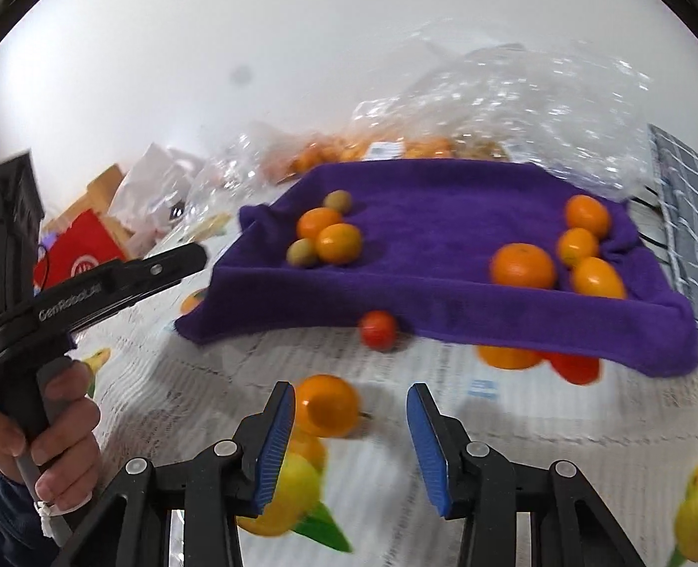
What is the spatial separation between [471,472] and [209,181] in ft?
1.49

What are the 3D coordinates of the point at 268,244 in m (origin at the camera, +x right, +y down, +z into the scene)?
(-0.072, -0.035, 0.268)

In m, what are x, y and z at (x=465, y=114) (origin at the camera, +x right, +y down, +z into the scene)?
(0.158, -0.237, 0.356)

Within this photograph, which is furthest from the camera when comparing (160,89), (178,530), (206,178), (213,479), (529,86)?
(160,89)

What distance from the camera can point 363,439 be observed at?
13.7cm

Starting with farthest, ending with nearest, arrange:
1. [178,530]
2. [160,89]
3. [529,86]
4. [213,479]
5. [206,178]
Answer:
1. [160,89]
2. [206,178]
3. [529,86]
4. [178,530]
5. [213,479]

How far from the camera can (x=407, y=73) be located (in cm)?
37.5

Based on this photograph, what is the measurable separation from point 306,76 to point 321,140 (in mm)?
126

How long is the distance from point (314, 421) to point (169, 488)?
7.9 centimetres

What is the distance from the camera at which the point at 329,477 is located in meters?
0.12

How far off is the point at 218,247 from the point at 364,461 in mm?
289

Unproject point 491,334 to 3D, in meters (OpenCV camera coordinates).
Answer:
(0.080, 0.028, 0.158)

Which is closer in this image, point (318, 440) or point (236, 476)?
point (236, 476)

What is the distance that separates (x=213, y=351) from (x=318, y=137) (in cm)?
39.8

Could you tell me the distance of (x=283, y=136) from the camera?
1.394 ft

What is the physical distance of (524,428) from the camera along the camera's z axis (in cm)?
12.0

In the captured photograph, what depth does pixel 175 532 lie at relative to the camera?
0.336 feet

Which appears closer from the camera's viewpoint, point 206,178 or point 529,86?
point 529,86

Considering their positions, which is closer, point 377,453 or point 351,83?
point 377,453

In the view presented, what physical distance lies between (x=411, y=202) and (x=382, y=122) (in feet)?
0.61

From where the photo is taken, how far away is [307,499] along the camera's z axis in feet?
0.38

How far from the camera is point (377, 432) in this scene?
5.47 inches

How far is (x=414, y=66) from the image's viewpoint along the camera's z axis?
1.197ft
